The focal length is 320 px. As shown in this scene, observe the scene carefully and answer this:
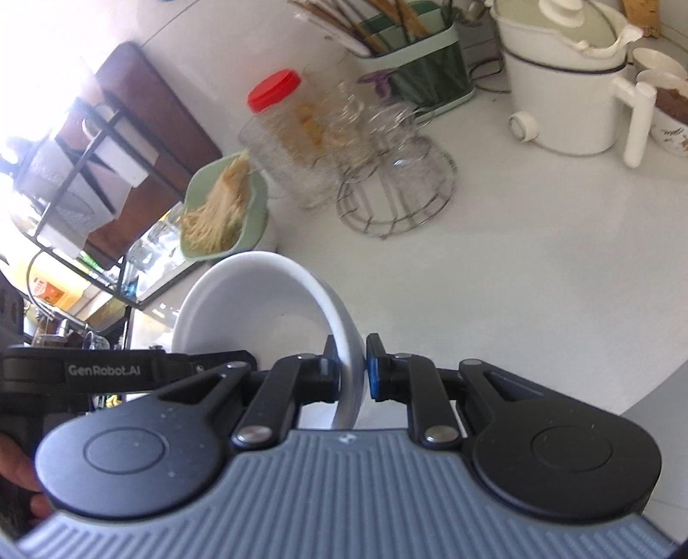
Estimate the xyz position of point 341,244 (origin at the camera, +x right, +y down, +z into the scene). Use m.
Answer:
(-0.011, -0.028, 0.411)

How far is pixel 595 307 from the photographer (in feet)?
0.77

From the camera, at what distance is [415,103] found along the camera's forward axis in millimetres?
443

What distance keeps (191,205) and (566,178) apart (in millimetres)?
502

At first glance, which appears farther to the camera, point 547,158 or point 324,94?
point 324,94

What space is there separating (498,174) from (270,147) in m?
0.30

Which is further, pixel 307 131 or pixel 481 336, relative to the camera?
pixel 307 131

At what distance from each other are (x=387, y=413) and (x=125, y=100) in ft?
1.85

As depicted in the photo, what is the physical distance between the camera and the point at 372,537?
3.2 centimetres

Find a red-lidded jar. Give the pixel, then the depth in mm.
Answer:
[276,91], 400 mm

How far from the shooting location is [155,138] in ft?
1.32

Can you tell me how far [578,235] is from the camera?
27.5cm

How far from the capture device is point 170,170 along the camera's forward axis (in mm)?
441

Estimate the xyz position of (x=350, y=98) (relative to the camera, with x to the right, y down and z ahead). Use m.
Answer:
(0.000, -0.203, 0.348)

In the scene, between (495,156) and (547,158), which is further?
(495,156)

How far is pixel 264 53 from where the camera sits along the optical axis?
41.7 cm

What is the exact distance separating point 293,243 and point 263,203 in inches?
3.28

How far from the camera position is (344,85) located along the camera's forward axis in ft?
1.27
